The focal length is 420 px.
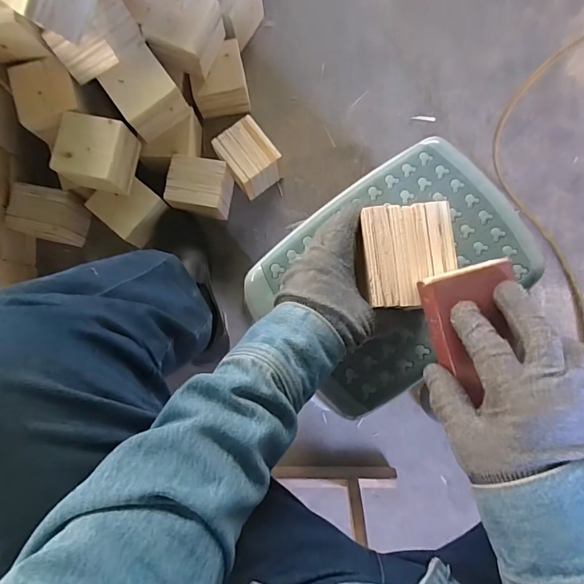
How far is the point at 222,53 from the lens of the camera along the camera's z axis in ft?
2.47

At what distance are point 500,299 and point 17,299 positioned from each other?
0.38m

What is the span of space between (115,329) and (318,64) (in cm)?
69.0

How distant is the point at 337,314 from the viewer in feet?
1.20

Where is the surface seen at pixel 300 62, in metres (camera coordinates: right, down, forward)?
(0.016, -0.451, 0.828)

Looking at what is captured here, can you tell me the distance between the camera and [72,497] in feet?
0.85

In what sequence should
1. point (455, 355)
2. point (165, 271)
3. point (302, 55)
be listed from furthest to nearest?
point (302, 55), point (165, 271), point (455, 355)

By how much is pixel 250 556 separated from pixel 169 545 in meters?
0.10

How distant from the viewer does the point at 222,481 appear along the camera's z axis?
11.14 inches

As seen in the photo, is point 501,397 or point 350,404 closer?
point 501,397

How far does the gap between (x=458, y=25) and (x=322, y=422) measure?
80.9 centimetres

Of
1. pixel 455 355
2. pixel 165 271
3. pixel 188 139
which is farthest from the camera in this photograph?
pixel 188 139

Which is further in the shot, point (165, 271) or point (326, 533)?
point (165, 271)

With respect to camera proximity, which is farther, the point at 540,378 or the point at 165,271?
the point at 165,271

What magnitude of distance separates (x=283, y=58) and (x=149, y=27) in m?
0.26

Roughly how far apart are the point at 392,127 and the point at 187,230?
434mm

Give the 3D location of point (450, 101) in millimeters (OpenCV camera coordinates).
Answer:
(306, -368, 815)

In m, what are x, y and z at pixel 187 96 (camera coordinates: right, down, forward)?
(-0.192, -0.358, 0.771)

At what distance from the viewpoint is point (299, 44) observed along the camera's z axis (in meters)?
0.83

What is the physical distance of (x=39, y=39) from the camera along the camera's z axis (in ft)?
2.12

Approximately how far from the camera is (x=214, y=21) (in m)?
0.70

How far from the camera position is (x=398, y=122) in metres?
0.80

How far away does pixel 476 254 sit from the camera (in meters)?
0.47
